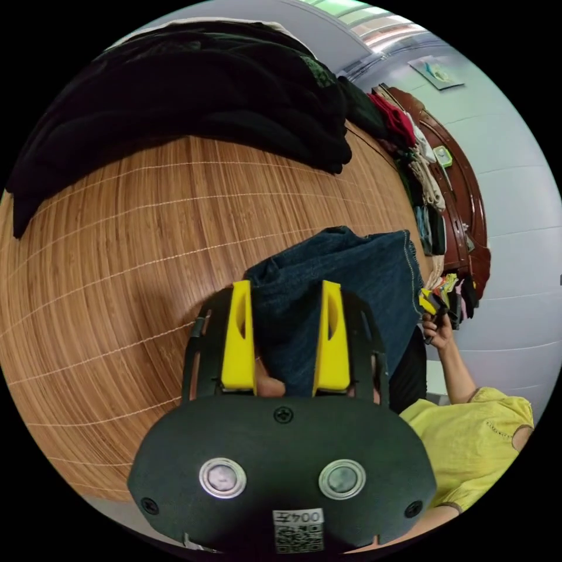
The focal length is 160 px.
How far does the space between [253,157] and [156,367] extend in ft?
1.09

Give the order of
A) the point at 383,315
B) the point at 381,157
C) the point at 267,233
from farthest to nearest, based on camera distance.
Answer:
the point at 381,157, the point at 383,315, the point at 267,233

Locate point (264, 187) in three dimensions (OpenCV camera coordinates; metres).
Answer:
(-0.029, -0.158, 0.235)

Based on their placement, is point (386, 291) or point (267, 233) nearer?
point (267, 233)

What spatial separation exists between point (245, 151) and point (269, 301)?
25.3 centimetres

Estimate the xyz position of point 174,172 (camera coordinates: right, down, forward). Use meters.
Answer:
(-0.144, -0.152, 0.161)

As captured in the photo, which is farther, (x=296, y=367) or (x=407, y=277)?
(x=407, y=277)

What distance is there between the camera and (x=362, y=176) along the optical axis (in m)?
0.45

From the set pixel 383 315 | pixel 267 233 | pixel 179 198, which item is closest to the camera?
pixel 179 198

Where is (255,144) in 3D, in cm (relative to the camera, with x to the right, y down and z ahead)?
(-4.8, -25.2, 22.8)

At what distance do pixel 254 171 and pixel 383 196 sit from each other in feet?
1.90

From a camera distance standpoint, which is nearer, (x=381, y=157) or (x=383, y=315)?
(x=383, y=315)

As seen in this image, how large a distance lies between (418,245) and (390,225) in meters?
0.51

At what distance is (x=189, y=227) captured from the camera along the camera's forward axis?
0.17 metres

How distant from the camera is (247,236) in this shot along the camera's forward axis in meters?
0.21

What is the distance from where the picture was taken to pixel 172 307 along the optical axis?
15.4cm

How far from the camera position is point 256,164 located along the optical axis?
0.23 metres

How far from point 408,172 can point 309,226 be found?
4.133ft

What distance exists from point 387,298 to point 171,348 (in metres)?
0.44

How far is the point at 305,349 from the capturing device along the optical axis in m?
0.20

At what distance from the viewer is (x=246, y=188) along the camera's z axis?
8.59 inches

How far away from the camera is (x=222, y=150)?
20.0 centimetres

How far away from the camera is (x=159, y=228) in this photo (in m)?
0.15
